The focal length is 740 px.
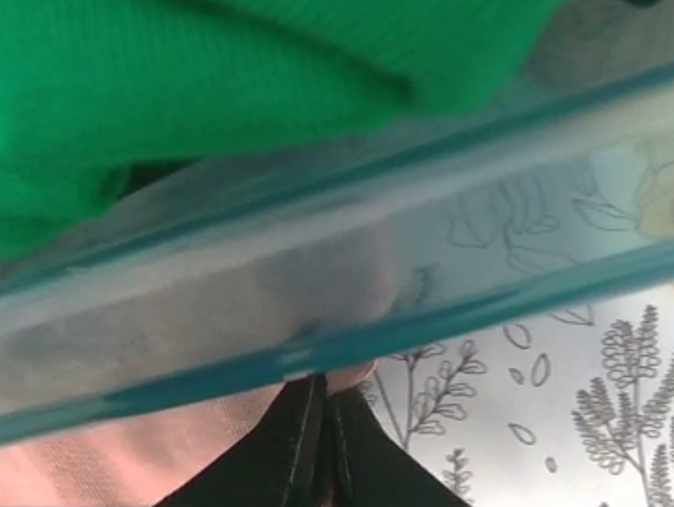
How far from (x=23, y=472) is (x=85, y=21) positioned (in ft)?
0.485

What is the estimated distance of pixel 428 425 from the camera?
0.489ft

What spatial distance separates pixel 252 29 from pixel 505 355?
0.355 feet

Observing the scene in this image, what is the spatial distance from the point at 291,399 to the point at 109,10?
87 mm

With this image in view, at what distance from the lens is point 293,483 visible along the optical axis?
8.7 cm

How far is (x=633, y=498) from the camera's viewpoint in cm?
14.5

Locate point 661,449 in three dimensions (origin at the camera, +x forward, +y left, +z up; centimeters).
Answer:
(14.1, -6.3, -3.8)

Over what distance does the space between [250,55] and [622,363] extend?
0.114 m

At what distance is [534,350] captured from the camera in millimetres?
141

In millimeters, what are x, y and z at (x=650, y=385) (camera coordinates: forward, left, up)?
(138, -59, -25)

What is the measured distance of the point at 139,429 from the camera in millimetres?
158

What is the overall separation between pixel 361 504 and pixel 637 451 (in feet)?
0.276

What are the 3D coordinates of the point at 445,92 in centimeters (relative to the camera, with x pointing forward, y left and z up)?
(4.8, -0.7, 1.0)

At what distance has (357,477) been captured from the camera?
3.49 inches

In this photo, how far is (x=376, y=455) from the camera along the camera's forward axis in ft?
0.318

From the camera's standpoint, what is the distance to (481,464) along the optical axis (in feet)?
0.490

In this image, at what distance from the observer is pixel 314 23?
0.145 feet
